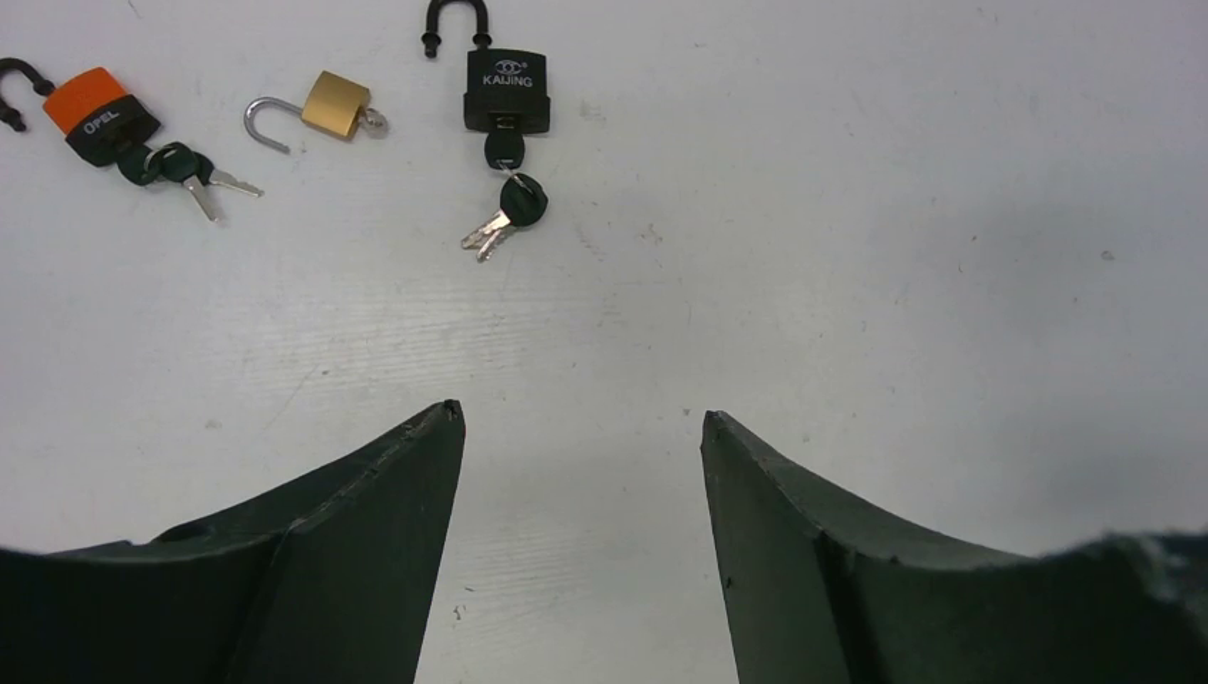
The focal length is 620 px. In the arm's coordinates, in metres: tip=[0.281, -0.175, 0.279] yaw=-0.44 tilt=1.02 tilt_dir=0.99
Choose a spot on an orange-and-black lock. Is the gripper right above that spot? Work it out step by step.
Orange-and-black lock: pixel (107, 121)
Going straight down, the gripper lands at: (508, 420)
Error right in the image ≈ -0.239 m
Error up in the image ≈ 0.170 m
Image right, in the arm's axes = (cos(yaw), sin(yaw)) = (cos(-0.44), sin(-0.44)) = (0.905, -0.426)
Image up, in the arm's axes = (-sin(yaw), cos(yaw)) = (0.426, 0.905)
Move = error right × image right + error up × image up = -0.239 × (0.905, -0.426) + 0.170 × (0.426, 0.905) = (-0.144, 0.256) m
Target = tip + move = (0.281, -0.175) + (-0.144, 0.256) = (0.137, 0.081) m
Distance to move = √((-0.144)² + 0.256²) = 0.294 m
Lined up (within 0.02 m)? 0.294 ≥ 0.02, so no
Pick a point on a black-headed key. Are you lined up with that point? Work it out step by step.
Black-headed key: pixel (522, 195)
Going straight down, the gripper lands at: (508, 420)
Error right in the image ≈ 0.003 m
Error up in the image ≈ 0.145 m
Image right, in the arm's axes = (cos(yaw), sin(yaw)) = (cos(-0.44), sin(-0.44)) = (0.905, -0.426)
Image up, in the arm's axes = (-sin(yaw), cos(yaw)) = (0.426, 0.905)
Move = error right × image right + error up × image up = 0.003 × (0.905, -0.426) + 0.145 × (0.426, 0.905) = (0.064, 0.130) m
Target = tip + move = (0.281, -0.175) + (0.064, 0.130) = (0.345, -0.045) m
Distance to move = √(0.064² + 0.130²) = 0.145 m
Lined up (within 0.02 m)? 0.145 ≥ 0.02, so no
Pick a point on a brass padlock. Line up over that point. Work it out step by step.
Brass padlock: pixel (338, 110)
Going straight down, the gripper lands at: (508, 420)
Error right in the image ≈ -0.116 m
Error up in the image ≈ 0.196 m
Image right, in the arm's axes = (cos(yaw), sin(yaw)) = (cos(-0.44), sin(-0.44)) = (0.905, -0.426)
Image up, in the arm's axes = (-sin(yaw), cos(yaw)) = (0.426, 0.905)
Move = error right × image right + error up × image up = -0.116 × (0.905, -0.426) + 0.196 × (0.426, 0.905) = (-0.021, 0.227) m
Target = tip + move = (0.281, -0.175) + (-0.021, 0.227) = (0.260, 0.052) m
Distance to move = √((-0.021)² + 0.227²) = 0.228 m
Lined up before the move (within 0.02 m)? 0.228 ≥ 0.02, so no
